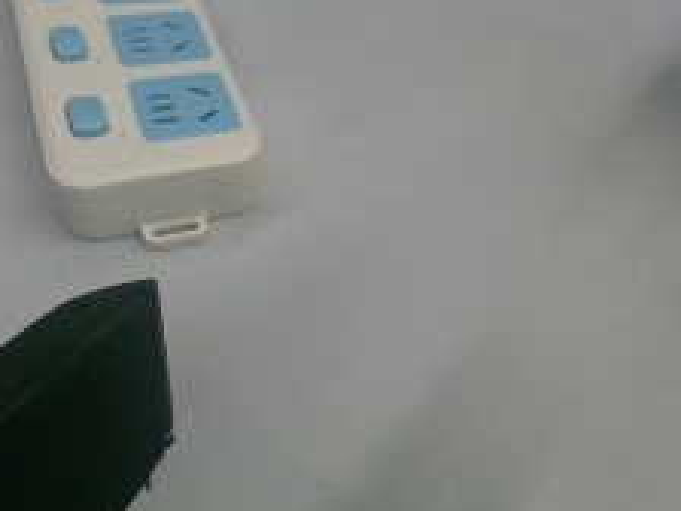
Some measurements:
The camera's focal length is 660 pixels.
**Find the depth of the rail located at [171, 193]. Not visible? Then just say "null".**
null

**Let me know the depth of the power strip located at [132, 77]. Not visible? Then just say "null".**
25.6cm

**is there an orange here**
No

